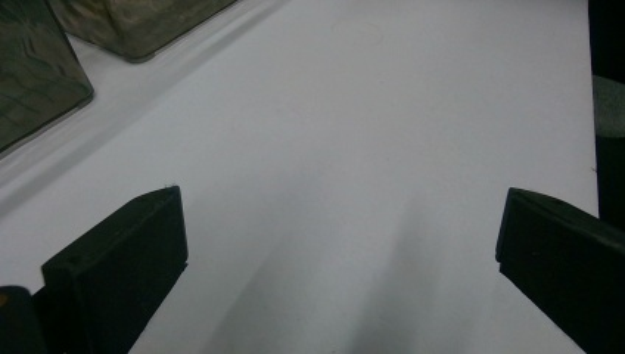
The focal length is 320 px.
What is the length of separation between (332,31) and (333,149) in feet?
0.393

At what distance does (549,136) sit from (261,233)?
0.181m

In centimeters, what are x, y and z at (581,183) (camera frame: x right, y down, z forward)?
(14.6, 0.3, 17.3)

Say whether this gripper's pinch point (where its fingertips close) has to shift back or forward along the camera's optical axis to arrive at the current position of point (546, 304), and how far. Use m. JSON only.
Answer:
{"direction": "back", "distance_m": 0.042}

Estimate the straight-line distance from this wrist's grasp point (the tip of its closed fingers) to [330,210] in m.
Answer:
0.038

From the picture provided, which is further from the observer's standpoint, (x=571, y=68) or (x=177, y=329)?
(x=571, y=68)

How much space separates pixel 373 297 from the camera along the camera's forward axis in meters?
0.128

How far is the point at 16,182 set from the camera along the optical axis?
0.476 ft

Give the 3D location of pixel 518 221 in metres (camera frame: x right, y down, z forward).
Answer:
(0.050, 0.011, 0.077)

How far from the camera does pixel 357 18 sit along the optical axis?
0.851 ft

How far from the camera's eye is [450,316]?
0.126m

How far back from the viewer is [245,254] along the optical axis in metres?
0.134

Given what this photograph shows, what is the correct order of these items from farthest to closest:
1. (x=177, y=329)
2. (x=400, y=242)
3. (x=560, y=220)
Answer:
(x=400, y=242) > (x=177, y=329) > (x=560, y=220)

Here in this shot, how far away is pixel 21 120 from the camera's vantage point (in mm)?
150

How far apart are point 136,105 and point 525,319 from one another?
0.216 metres

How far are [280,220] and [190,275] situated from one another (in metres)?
0.043

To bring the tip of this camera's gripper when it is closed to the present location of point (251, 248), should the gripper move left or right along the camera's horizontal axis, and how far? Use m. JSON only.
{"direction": "left", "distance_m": 0.036}

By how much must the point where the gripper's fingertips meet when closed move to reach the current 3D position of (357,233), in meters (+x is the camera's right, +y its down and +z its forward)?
(0.011, 0.018, 0.031)

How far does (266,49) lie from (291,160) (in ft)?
0.330

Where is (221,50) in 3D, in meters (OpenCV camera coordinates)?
(-0.062, -0.086, 0.218)

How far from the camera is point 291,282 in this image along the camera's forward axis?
0.129 metres

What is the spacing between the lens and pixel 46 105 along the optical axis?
158 millimetres

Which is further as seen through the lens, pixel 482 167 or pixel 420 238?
pixel 482 167

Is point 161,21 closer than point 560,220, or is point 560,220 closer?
point 560,220

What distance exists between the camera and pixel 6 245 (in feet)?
0.420

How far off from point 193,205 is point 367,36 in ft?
0.602

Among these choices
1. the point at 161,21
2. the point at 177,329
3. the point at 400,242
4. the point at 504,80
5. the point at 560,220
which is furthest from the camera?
the point at 504,80
